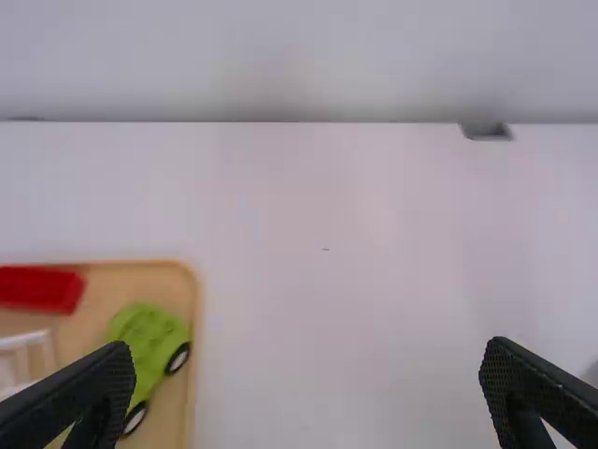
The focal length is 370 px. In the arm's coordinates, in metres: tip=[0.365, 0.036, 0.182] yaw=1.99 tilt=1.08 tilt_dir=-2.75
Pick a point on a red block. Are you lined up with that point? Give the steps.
Red block: pixel (37, 289)
Going straight down, the gripper lands at: (294, 444)
Offset right in the picture ≈ -0.212 m
Offset up in the picture ≈ 0.106 m
Picture right, in the arm's axes = (cos(yaw), sin(yaw)) = (cos(1.99), sin(1.99)) = (-0.407, 0.913)
Picture up, in the arm's axes = (-sin(yaw), cos(yaw)) = (-0.913, -0.407)
Move = offset right · picture right + offset up · picture up = -0.212 · (-0.407, 0.913) + 0.106 · (-0.913, -0.407) = (-0.010, -0.237) m
Goal = tip + move = (0.365, 0.036) + (-0.010, -0.237) = (0.355, -0.201) m
Distance to move = √((-0.010)² + (-0.237)²) = 0.237 m
Lined up (within 0.02 m)? 0.237 ≥ 0.02, so no
